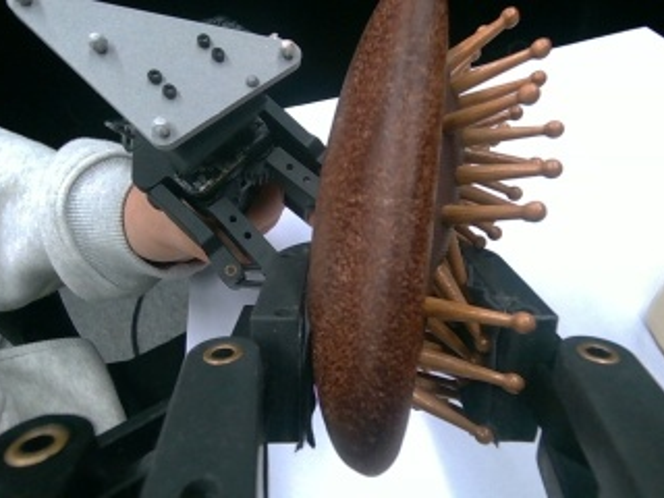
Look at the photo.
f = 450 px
Checking pixel 559,69 against pixel 357,328, the farther from the camera turns out to be pixel 559,69.
Of pixel 432,52 and pixel 152,150, the one sitting further away is pixel 152,150.
Relative to the camera, pixel 362,353 sits at a depth of 6.8 cm.
Pixel 631,71 appears at a camera distance of 43.0 cm.
